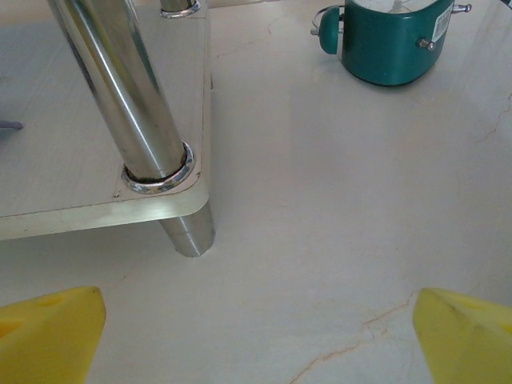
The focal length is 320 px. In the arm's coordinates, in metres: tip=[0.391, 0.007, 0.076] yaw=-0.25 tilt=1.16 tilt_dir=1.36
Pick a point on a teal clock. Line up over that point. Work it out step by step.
Teal clock: at (394, 38)
Where the gripper would land: (271, 353)
Error right in the picture ~ 0.096 m
Error up in the picture ~ 0.192 m
Picture right, in the arm's axes = (cos(yaw), sin(yaw)) = (cos(-0.25), sin(-0.25)) = (0.969, -0.247)
Picture up, in the arm's axes = (-sin(yaw), cos(yaw)) = (0.247, 0.969)
Move = error right * picture right + error up * picture up = 0.096 * (0.969, -0.247) + 0.192 * (0.247, 0.969) = (0.140, 0.162) m
Target = tip + move = (0.391, 0.007) + (0.140, 0.162) = (0.531, 0.169) m
Distance to move = sqrt(0.140**2 + 0.162**2) = 0.214 m
Already lined up (within 0.02 m)? 0.214 >= 0.02, so no
